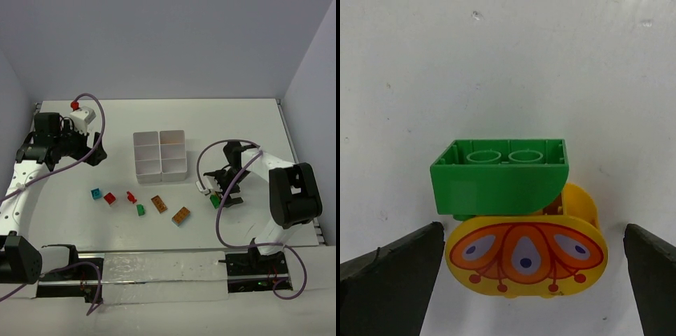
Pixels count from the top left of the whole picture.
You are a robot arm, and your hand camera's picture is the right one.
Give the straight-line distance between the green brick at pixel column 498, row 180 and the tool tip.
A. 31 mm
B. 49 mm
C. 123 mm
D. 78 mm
B
